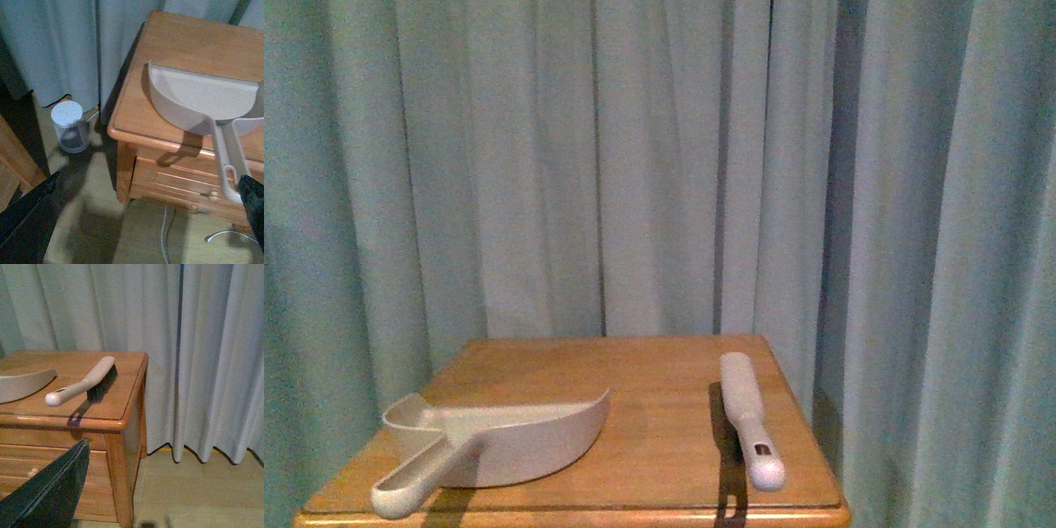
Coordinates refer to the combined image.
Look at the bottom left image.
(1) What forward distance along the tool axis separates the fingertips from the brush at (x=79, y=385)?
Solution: Estimated 29.0 cm.
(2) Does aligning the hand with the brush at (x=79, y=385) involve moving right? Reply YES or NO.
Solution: NO.
